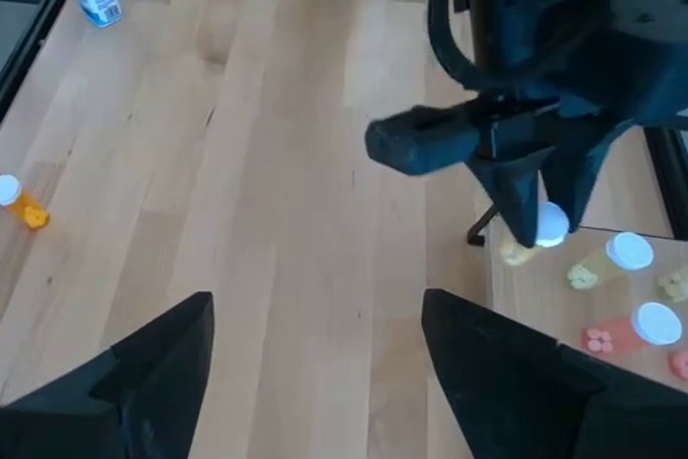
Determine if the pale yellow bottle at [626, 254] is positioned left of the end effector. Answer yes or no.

no

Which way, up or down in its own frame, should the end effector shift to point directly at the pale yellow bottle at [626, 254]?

down

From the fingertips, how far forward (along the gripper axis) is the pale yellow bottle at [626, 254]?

17.6cm

